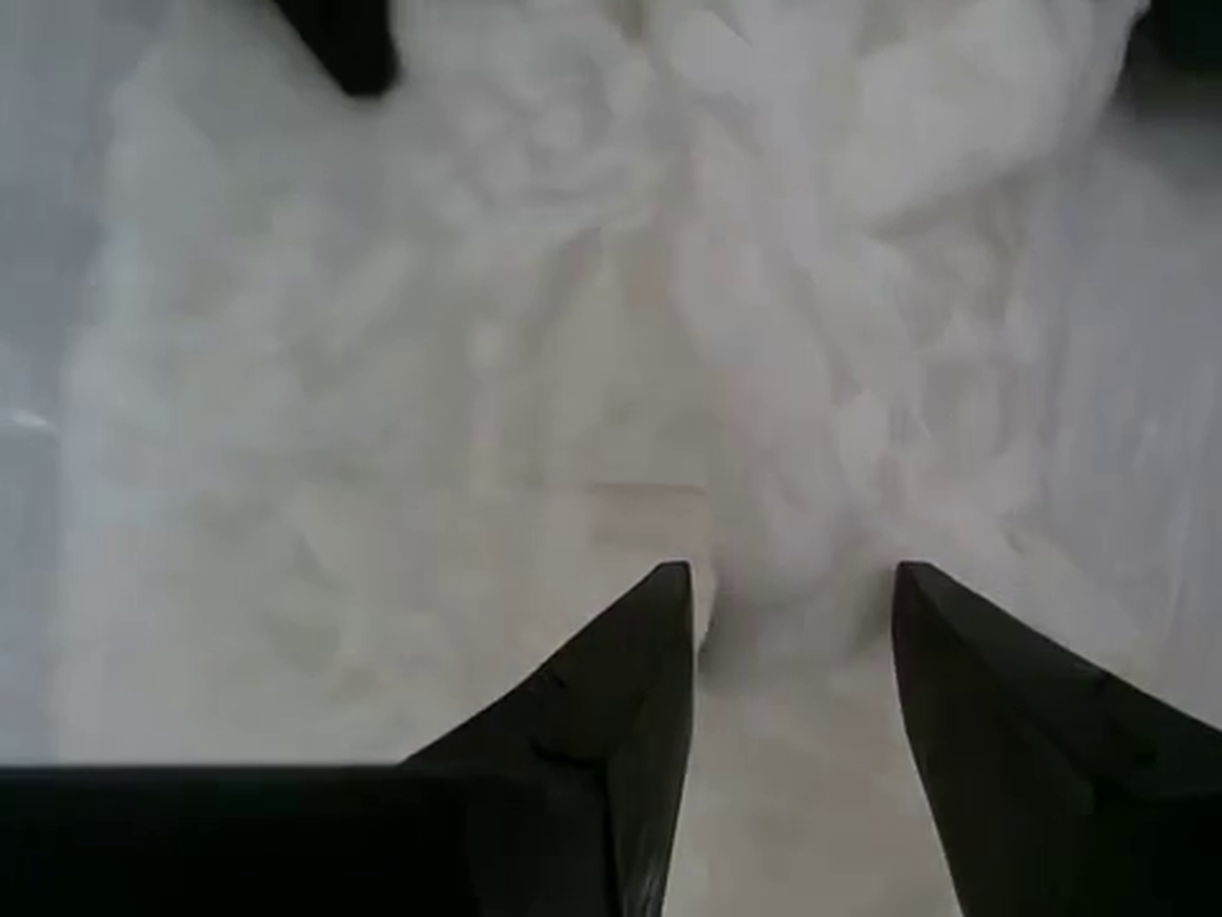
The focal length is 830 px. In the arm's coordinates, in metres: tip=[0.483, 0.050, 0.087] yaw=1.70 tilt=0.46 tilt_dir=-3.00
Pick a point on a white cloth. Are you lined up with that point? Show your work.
White cloth: pixel (782, 459)
Where the gripper would land: (764, 578)
Error right in the image: about 0.003 m
Error up in the image: about 0.026 m
Image right, in the arm's axes = (cos(yaw), sin(yaw)) = (cos(1.70), sin(1.70)) = (-0.129, 0.992)
Image up, in the arm's axes = (-sin(yaw), cos(yaw)) = (-0.992, -0.129)
Move = error right * image right + error up * image up = 0.003 * (-0.129, 0.992) + 0.026 * (-0.992, -0.129) = (-0.026, 0.000) m
Target = tip + move = (0.483, 0.050) + (-0.026, 0.000) = (0.457, 0.050) m
Length of the move = sqrt((-0.026)^2 + 0.000^2) = 0.026 m
Lined up (within 0.02 m)? 0.026 >= 0.02, so no
